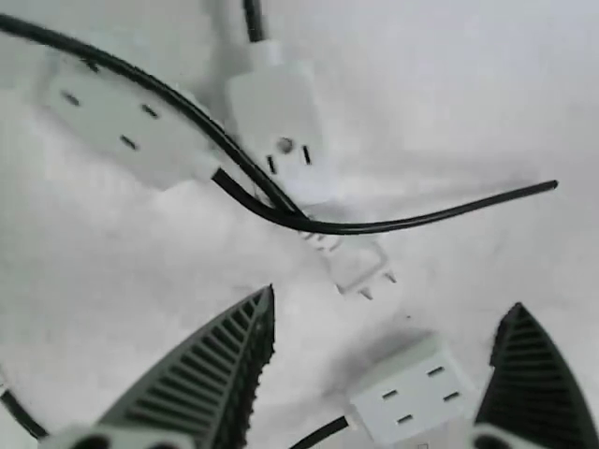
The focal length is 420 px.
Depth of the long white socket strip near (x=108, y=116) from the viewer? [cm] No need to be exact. 15 centimeters
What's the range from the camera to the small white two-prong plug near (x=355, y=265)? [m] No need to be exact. 0.18 meters
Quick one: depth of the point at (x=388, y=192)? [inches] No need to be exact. 7 inches
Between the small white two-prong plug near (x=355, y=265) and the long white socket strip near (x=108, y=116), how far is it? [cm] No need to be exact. 11 centimeters
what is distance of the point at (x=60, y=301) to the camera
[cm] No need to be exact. 18 centimeters
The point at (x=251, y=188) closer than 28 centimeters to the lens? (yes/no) yes
